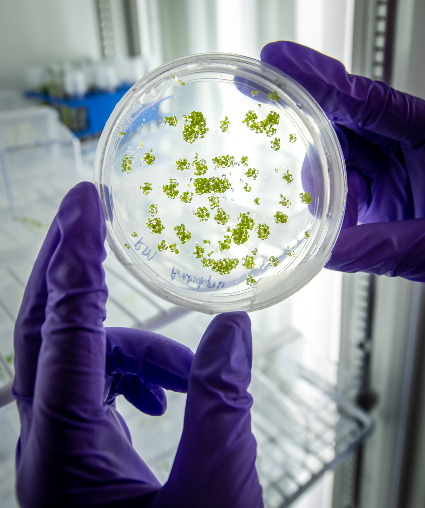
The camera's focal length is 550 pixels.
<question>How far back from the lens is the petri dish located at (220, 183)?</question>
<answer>The camera sees the petri dish located at (220, 183) at a depth of 192 mm.</answer>
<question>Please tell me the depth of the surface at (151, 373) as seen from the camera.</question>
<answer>The scene depth at the surface at (151, 373) is 190 mm.</answer>
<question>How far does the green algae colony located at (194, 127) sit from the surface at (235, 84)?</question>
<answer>The actual distance between the surface at (235, 84) and the green algae colony located at (194, 127) is close to 22 mm.</answer>
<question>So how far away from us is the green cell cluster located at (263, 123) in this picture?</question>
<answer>Along the camera's viewing axis, the green cell cluster located at (263, 123) is 195 mm out.</answer>
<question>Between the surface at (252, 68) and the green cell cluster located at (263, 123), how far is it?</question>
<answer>The 3D distance between the green cell cluster located at (263, 123) and the surface at (252, 68) comes to 20 mm.</answer>
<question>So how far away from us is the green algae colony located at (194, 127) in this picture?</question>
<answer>Looking through the camera, the green algae colony located at (194, 127) is about 190 mm away.</answer>
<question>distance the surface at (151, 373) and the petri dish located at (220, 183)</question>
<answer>The petri dish located at (220, 183) lies at a distance from the surface at (151, 373) of about 70 mm.</answer>
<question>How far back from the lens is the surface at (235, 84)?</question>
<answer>The surface at (235, 84) lies at roughly 195 mm from the camera.</answer>
